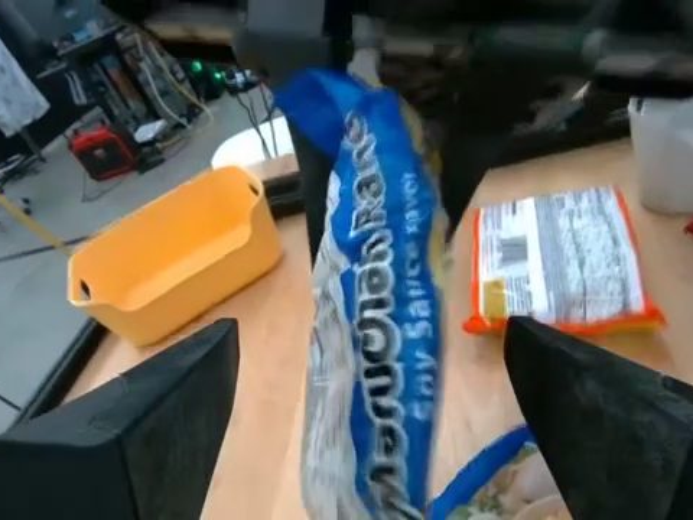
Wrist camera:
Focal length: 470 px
1. Not the pixel distance, the real one: how far is the point at <329, 243> from the point at <660, 458>?
~2.8 inches
2. Find the distance between the point at <488, 181> and the camera.
~18.2 inches
3. What is the depth value of the point at <477, 395>?
~11.4 inches
4. What is the distance between the camera and the point at <75, 218>?
~133.1 inches
